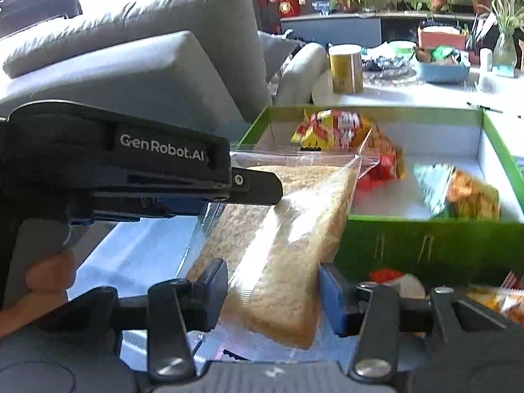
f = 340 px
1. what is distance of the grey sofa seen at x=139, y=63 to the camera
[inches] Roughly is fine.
around 15 inches
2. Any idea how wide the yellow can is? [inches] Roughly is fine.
around 3 inches
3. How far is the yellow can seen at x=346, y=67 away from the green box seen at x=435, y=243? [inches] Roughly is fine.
around 25 inches
